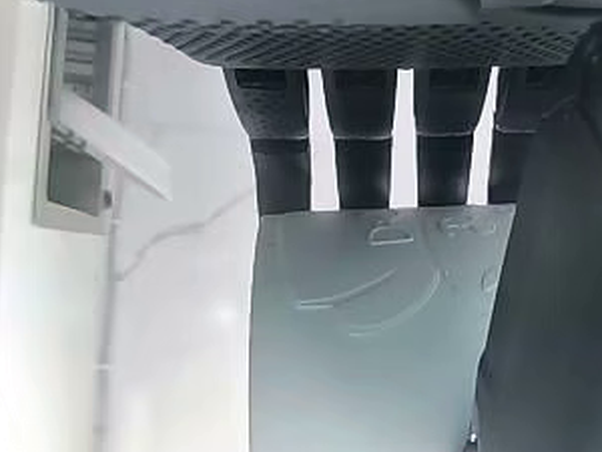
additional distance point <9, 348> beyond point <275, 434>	28.3 centimeters.
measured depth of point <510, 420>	7.5 centimeters.
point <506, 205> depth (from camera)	13.6 centimeters.
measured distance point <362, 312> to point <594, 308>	6.8 centimeters.
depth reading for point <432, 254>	13.0 centimeters.
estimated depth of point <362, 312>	12.4 centimeters.
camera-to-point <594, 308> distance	5.9 centimeters.
